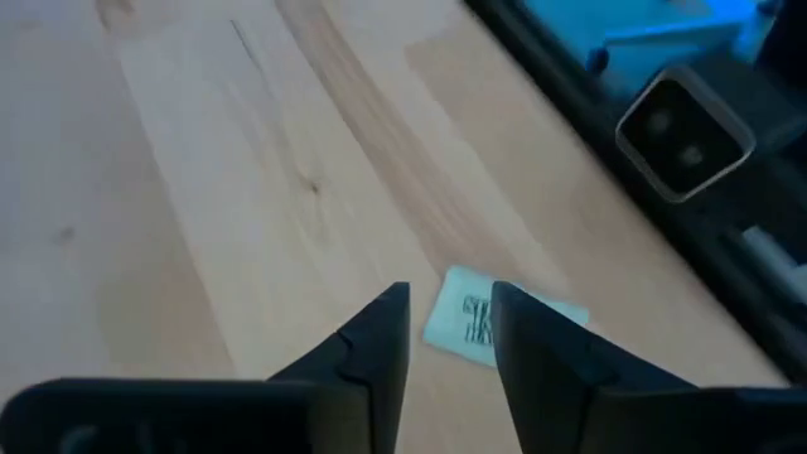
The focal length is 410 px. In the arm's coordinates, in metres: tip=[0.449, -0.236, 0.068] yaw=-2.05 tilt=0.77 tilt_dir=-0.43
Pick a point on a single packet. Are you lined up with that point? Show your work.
Single packet: at (452, 315)
Where the gripper would land if lowered straight down: (440, 342)
Offset right in the picture ≈ 0.005 m
Offset up in the picture ≈ 0.010 m
Picture right, in the arm's axes = (cos(yaw), sin(yaw)) = (cos(-2.05), sin(-2.05)) = (-0.461, -0.887)
Picture up, in the arm's axes = (-sin(yaw), cos(yaw)) = (0.887, -0.461)
Move = offset right · picture right + offset up · picture up = 0.005 · (-0.461, -0.887) + 0.010 · (0.887, -0.461) = (0.007, -0.009) m
New position = tip + move = (0.449, -0.236) + (0.007, -0.009) = (0.456, -0.245) m
Distance to move = √(0.007² + (-0.009)²) = 0.011 m
Lined up (within 0.02 m)? 0.011 < 0.02, so yes
